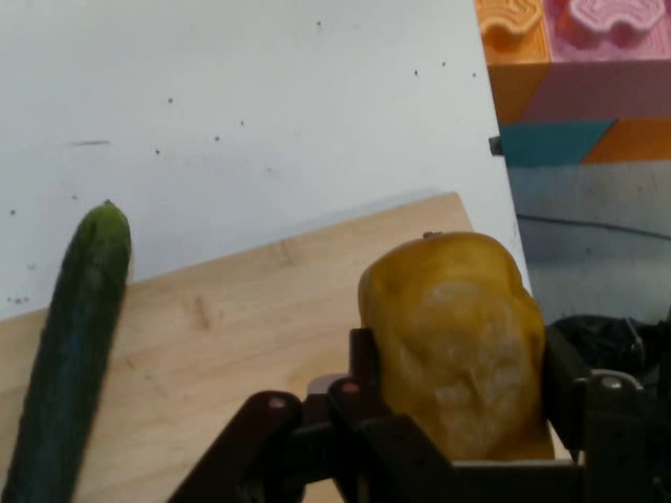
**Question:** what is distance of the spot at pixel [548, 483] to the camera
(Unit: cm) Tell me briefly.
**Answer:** Looks like 10.8 cm.

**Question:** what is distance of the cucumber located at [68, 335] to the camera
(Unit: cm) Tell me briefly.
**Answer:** Looks like 35.8 cm.

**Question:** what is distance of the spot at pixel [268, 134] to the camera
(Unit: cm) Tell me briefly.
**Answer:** Looks like 46.6 cm.

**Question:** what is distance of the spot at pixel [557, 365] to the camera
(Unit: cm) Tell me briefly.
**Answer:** Looks like 15.7 cm.

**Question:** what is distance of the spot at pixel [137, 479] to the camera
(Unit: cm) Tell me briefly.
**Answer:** Looks like 37.8 cm.

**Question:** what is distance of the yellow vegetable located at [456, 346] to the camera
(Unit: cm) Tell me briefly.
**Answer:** Looks like 15.7 cm.

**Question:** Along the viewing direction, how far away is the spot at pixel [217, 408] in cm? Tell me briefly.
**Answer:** Approximately 39.2 cm.

